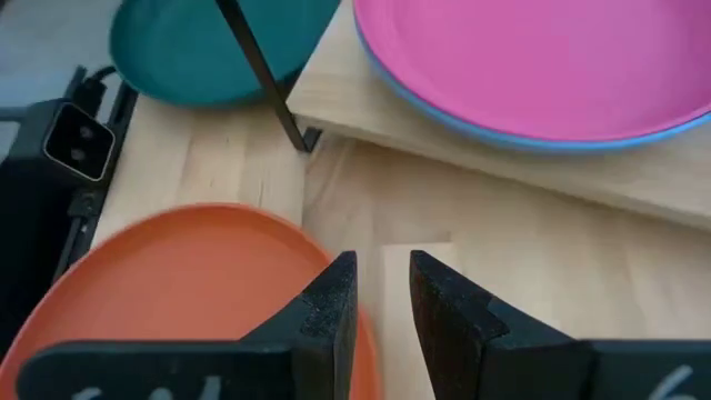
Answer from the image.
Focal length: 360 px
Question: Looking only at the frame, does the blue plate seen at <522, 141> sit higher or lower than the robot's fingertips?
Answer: Higher

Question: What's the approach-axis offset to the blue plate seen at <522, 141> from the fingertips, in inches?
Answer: 2.0 inches

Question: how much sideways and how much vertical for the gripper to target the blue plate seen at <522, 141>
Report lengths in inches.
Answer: Right: 2.3 inches, up: 1.1 inches

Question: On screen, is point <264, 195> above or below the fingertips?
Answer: Above

